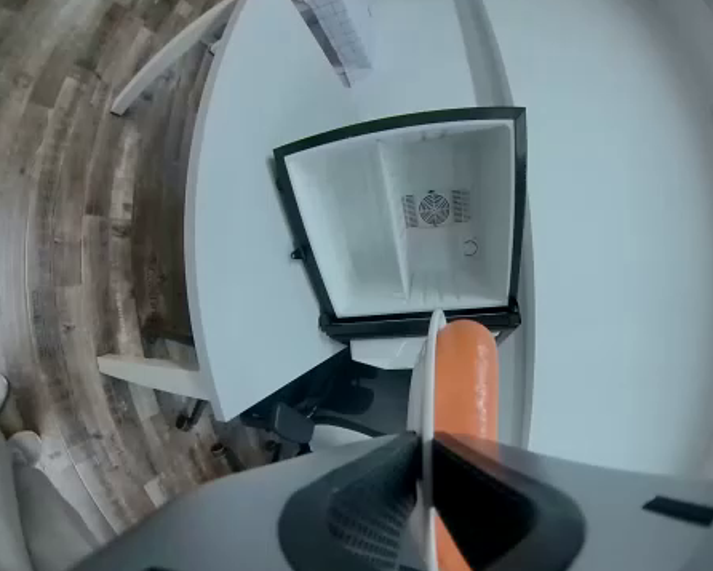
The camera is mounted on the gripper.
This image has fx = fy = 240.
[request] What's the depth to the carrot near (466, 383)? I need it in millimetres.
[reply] 112mm or so.
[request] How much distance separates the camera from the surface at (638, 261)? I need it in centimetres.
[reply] It's about 71.6cm away.
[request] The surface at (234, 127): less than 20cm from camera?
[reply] No.
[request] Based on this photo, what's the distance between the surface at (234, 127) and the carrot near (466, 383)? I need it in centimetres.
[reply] About 53.1cm.
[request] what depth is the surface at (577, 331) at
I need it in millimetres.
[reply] The surface at (577, 331) sits about 846mm away.
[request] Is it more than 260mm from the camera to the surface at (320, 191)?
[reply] Yes.
